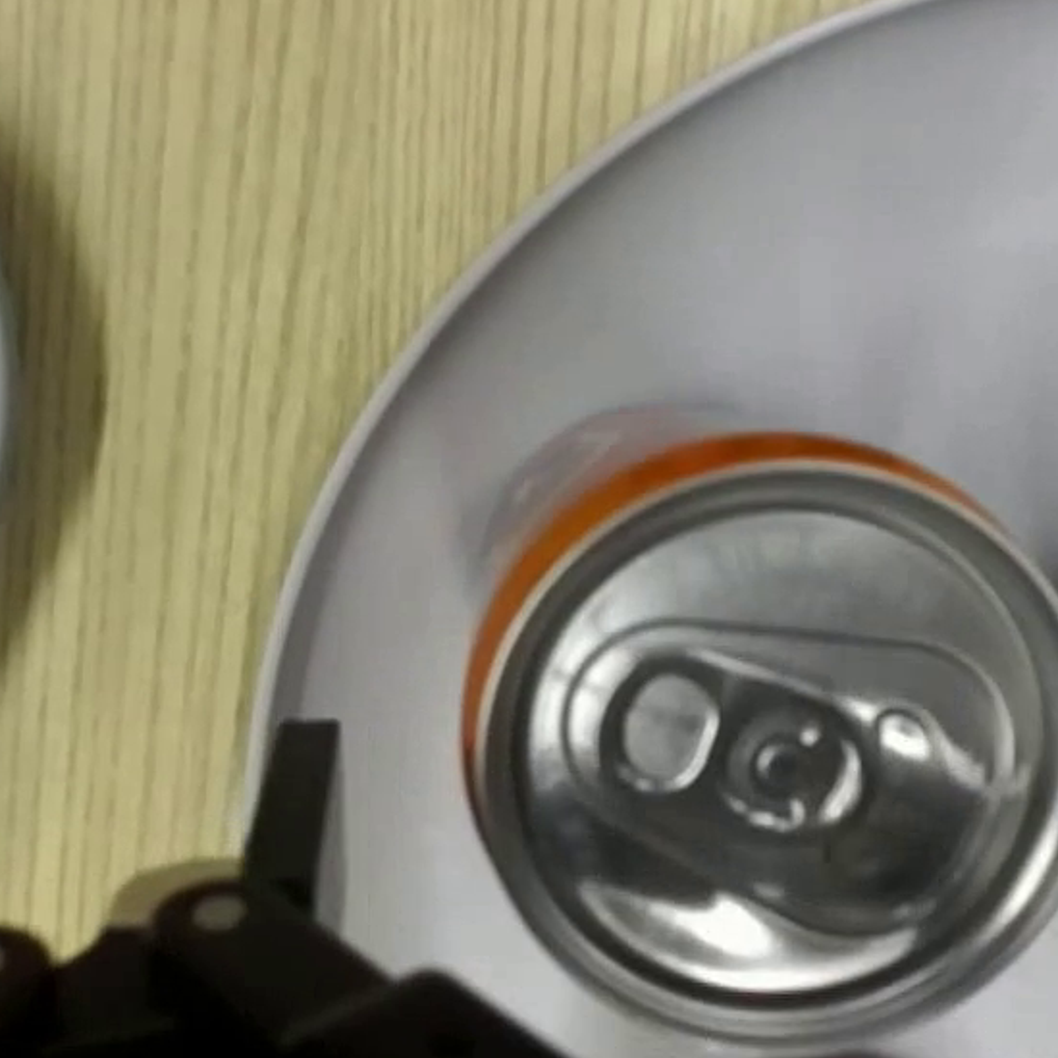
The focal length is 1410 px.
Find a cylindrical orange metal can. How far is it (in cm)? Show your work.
Pixel: (785, 706)
Opposite edges: (740, 1039), (820, 434)
Size in pixels = √((820 − 740)² + (1039 − 434)²) = 610 px
Actual size ≈ 6.1 cm
Depth = focal length × actual size ÷ size in pixels = 1410 × 6.1 ÷ 610 = 14.1 cm
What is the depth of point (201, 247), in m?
0.219
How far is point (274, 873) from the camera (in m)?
0.122
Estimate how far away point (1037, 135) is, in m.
0.206
